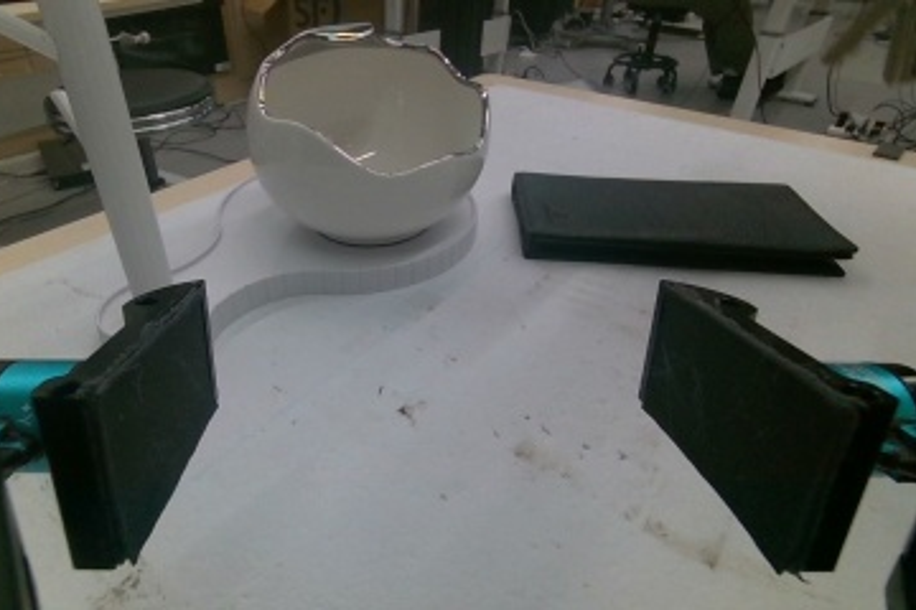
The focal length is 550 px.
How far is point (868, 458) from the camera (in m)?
0.062
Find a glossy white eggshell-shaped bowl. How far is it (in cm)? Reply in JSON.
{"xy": [370, 141], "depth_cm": 36.0}
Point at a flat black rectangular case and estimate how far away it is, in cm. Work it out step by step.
Position in the image: (673, 222)
Edge pixels: (518, 215), (836, 230)
Span in pixels = √((836 − 518)² + (230 − 215)²) = 318 px
Actual span ≈ 18.9 cm
Distance from the camera = focal length × actual span ÷ span in pixels = 550 × 18.9 ÷ 318 = 32.7 cm
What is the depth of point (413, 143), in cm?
35.1
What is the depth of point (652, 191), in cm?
36.8
